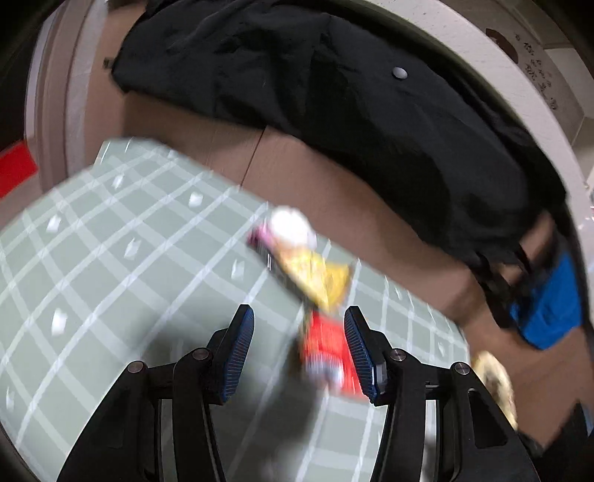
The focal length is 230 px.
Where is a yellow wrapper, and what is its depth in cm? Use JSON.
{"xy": [325, 281], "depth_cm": 20.0}
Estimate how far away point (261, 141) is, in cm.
25.5
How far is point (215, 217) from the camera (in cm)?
23.7
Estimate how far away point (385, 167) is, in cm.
20.9
